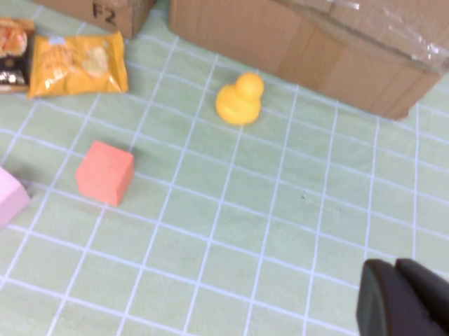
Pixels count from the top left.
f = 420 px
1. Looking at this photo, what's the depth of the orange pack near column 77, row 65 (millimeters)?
~400 mm
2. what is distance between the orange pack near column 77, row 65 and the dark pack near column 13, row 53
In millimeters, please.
~62 mm
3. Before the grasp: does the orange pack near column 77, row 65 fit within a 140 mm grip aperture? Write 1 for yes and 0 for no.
1
